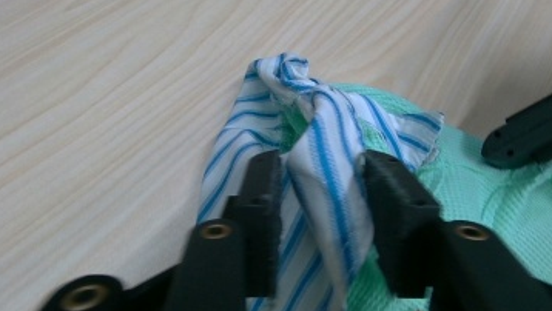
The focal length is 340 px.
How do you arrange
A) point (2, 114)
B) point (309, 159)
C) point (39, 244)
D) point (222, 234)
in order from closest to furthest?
point (222, 234) → point (309, 159) → point (39, 244) → point (2, 114)

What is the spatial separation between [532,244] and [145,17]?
0.259m

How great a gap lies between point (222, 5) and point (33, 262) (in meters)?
0.182

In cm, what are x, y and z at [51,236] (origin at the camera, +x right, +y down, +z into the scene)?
(-9.9, 3.6, 15.2)

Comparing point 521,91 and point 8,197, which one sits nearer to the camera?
point 8,197

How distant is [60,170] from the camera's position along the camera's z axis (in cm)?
16.7

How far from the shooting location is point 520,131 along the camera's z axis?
0.159 metres

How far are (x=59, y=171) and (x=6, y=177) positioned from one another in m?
0.023

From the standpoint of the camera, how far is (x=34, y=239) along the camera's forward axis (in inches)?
5.95

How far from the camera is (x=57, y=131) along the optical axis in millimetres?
176

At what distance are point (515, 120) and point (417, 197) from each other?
0.125m

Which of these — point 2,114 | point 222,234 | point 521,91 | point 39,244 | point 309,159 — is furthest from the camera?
point 521,91

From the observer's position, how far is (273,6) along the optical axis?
231 millimetres

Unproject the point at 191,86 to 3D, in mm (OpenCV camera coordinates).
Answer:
(-48, -39, 195)

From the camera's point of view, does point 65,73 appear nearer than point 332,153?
No

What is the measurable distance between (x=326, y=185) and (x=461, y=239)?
0.138 feet

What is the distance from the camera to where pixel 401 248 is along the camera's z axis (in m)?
0.076

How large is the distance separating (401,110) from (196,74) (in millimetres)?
119

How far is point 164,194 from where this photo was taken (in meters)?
0.164

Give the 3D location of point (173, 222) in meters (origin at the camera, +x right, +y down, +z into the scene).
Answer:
(-0.048, 0.031, 0.158)

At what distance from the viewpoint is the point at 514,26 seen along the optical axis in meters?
0.242

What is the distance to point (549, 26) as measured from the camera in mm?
245

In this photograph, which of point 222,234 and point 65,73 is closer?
point 222,234
